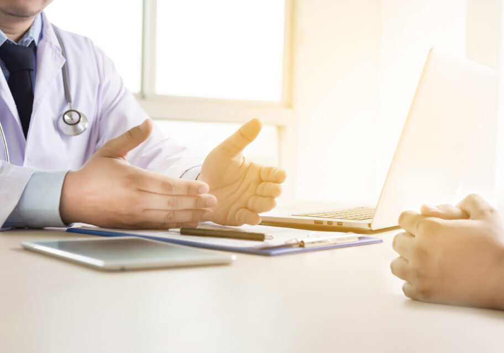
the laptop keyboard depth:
103.0cm
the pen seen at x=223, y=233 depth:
77.7cm
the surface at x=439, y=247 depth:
60.4cm
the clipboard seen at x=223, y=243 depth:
73.4cm
